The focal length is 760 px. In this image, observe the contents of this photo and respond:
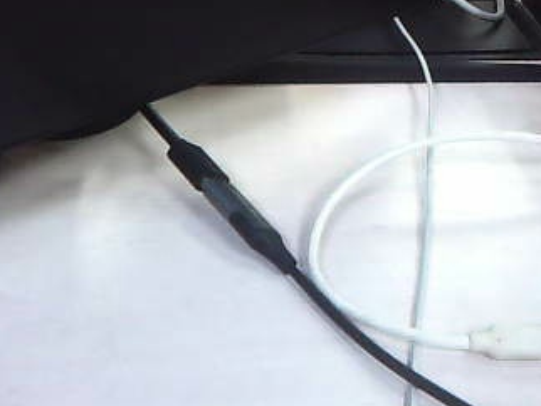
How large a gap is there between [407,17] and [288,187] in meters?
0.22

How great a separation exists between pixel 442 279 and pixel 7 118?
0.19m

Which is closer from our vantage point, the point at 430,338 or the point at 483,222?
the point at 430,338

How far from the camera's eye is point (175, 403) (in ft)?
0.89

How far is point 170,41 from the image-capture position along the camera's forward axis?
1.126 feet

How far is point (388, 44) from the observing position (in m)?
0.50

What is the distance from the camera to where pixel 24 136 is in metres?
0.33

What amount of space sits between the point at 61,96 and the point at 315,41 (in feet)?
0.47

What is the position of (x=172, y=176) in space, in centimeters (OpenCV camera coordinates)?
(-4.8, -1.3, 37.9)

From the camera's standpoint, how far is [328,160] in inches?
15.55

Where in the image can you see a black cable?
(325,297)

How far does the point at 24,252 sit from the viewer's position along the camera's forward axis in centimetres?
33.2

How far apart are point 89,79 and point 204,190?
0.07 meters

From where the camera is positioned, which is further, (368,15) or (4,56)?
(368,15)

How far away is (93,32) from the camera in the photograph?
315 mm

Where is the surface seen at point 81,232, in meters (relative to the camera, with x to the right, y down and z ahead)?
(-0.083, 0.013, 0.344)

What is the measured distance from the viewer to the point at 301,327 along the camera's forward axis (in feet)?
0.99

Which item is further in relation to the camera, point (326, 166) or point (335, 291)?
point (326, 166)
